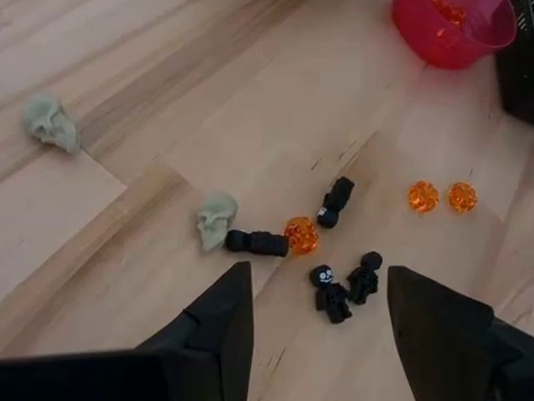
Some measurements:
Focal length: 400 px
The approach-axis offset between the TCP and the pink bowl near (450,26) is 277 millimeters.
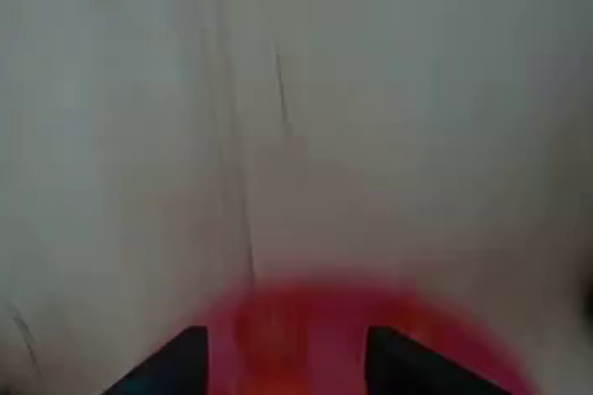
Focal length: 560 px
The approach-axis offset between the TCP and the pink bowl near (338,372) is 58 millimeters.
